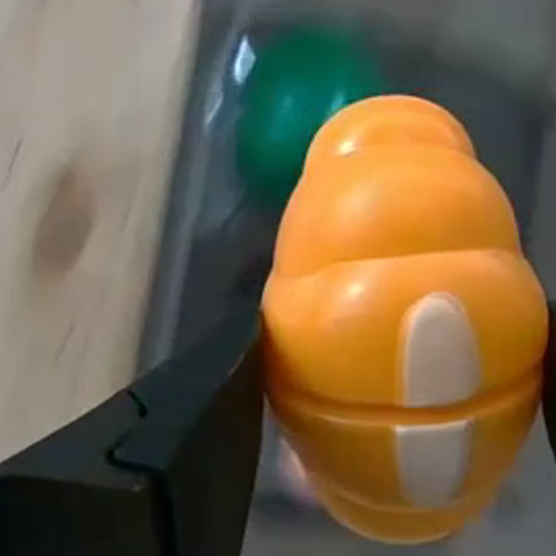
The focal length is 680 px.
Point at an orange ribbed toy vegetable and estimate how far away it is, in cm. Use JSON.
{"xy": [405, 302], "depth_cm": 8.8}
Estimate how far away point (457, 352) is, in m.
0.088
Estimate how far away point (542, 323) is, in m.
0.096
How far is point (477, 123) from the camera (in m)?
0.261
